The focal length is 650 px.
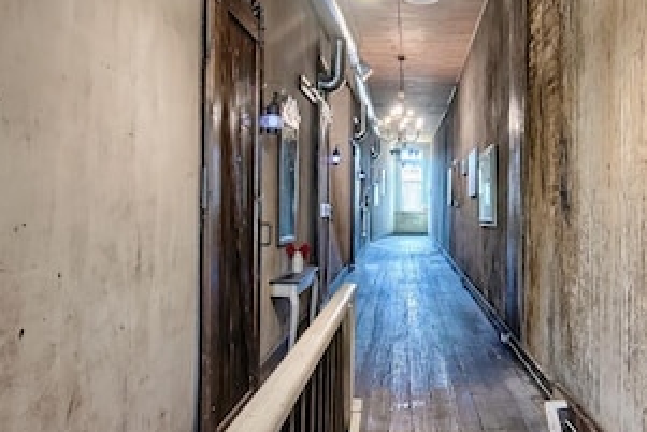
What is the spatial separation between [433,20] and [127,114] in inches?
233

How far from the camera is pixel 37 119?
1778mm

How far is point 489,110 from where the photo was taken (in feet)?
23.4

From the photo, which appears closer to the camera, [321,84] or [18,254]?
[18,254]

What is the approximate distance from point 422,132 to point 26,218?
57.0 ft

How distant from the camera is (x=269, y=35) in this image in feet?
16.1

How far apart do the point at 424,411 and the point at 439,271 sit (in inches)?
293

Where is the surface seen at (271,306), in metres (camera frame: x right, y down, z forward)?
(-0.36, 0.66, 5.01)

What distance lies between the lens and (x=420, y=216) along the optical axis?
78.8 ft

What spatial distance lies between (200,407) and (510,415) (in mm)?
1754

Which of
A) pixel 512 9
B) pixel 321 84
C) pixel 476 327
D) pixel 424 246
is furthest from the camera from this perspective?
pixel 424 246

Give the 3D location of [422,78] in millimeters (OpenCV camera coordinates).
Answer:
(1798, -2475, 11346)

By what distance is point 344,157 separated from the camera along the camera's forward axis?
10.3 metres

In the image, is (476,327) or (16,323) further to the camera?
(476,327)

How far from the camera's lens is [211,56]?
326 cm

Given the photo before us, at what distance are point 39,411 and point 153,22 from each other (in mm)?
1484

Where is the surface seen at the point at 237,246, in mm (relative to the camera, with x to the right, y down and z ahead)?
(-471, 160, 3852)

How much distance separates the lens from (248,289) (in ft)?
13.2

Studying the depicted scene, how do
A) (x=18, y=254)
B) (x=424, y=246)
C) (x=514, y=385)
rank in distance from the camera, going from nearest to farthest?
1. (x=18, y=254)
2. (x=514, y=385)
3. (x=424, y=246)

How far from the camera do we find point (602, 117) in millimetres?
2889

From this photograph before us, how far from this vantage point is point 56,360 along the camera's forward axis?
1903mm

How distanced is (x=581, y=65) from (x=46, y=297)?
2.71 meters
